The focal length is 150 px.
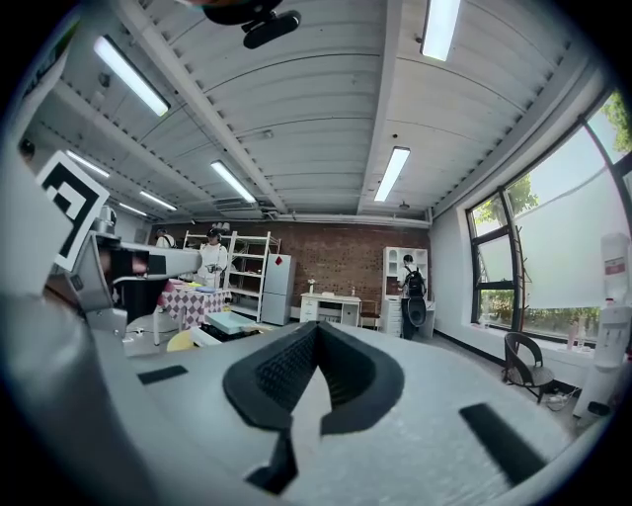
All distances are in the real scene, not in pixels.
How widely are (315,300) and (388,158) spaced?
2901 millimetres

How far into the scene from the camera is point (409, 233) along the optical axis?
11.135 feet

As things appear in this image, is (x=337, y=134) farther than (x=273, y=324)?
No

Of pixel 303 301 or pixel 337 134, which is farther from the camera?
pixel 303 301

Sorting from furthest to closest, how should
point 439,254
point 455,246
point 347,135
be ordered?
point 439,254
point 455,246
point 347,135

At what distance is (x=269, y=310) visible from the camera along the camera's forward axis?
300.2 cm

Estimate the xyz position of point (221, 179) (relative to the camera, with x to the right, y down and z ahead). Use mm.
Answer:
(-2095, -1534, 2746)

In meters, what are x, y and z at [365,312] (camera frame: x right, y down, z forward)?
(1.042, 1.367, 2.983)

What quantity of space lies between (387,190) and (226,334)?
255.5 cm

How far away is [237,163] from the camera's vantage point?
2289 millimetres

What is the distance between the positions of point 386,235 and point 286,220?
2582 mm

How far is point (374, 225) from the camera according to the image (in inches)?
141.09

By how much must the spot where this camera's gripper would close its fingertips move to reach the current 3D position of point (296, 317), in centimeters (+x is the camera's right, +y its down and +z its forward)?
(-50.7, 163.3, 335.5)

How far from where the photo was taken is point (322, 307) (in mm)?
3216

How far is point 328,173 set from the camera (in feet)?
8.12

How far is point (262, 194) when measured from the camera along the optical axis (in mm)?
3258

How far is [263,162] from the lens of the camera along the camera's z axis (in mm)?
2281

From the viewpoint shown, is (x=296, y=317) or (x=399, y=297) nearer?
(x=399, y=297)

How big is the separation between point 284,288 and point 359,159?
2783mm

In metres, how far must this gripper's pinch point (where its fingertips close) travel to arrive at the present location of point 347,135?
2.23

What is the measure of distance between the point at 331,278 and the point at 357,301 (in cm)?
97.4

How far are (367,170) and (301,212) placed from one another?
8.135ft

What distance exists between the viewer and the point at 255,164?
2.30 meters

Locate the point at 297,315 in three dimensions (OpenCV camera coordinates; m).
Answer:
(-0.490, 1.639, 3.476)

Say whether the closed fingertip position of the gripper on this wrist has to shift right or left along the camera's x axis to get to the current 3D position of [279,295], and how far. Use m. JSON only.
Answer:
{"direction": "left", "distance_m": 0.796}

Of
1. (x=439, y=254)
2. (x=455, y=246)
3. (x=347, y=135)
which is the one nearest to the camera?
(x=347, y=135)

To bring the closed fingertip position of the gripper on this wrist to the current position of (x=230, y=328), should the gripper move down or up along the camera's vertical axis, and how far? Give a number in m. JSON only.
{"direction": "down", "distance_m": 0.273}
